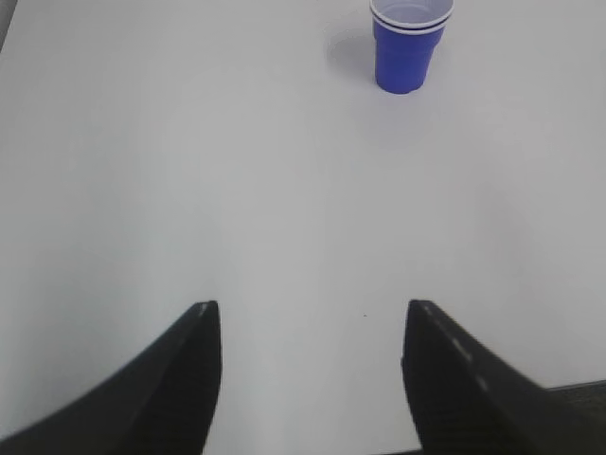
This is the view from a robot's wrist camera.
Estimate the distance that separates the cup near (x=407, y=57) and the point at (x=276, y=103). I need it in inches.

5.2 in

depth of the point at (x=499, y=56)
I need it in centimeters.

48.5 cm

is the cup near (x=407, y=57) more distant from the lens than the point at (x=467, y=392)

Yep

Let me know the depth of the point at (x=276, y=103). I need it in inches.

18.3 in

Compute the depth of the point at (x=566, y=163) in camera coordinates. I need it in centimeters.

41.1 cm

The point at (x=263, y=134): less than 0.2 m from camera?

Nope

